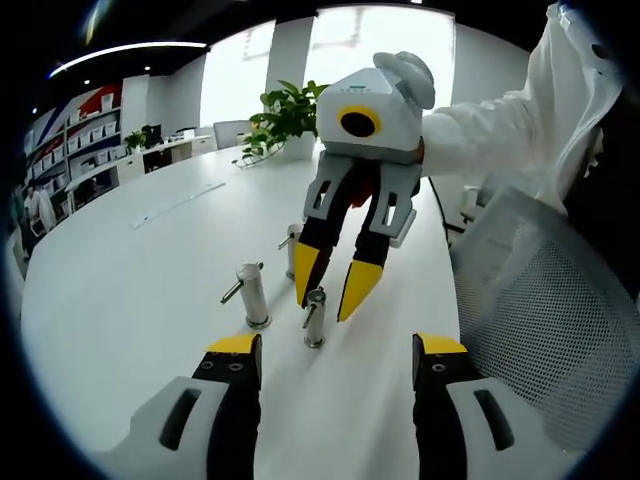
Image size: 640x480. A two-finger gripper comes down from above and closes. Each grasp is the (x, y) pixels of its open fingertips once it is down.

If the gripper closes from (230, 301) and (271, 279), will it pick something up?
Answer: Yes

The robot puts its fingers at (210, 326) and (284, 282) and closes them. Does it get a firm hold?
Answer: Yes

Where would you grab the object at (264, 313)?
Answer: [[213, 323], [278, 282]]

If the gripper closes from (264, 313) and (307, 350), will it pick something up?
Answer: No

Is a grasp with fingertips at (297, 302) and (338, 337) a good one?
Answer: Yes

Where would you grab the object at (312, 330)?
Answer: [[298, 309], [325, 337]]

